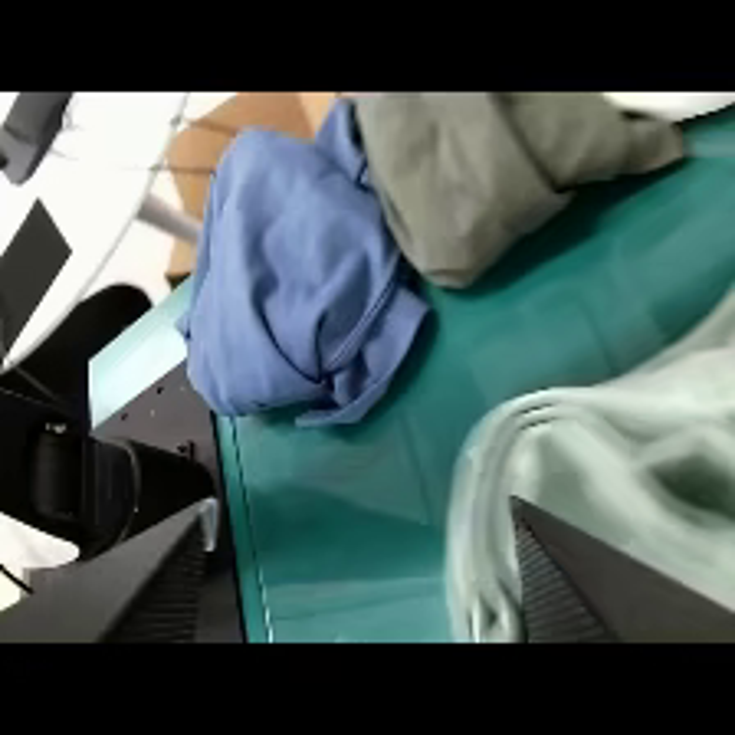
How far is the point at (454, 303) away from the point at (559, 260), in cm? No need to be exact. Digits only. 7
How far does the point at (296, 457) sit from the point at (529, 569), in cm? No need to be exact. Digits only. 37
From the camera's point of view, which is nearer: the point at (80, 588) or the point at (454, 303)? point at (80, 588)
I'm trying to tell which is farther from the camera, the point at (559, 260) or the point at (529, 569). point at (559, 260)
Give the depth of the point at (375, 342) relative to the camera. (Unit: cm) No need to be exact. Digits only. 46
How far from the camera would you say the point at (421, 618) is, in cm? No need to be exact. Digits only. 41
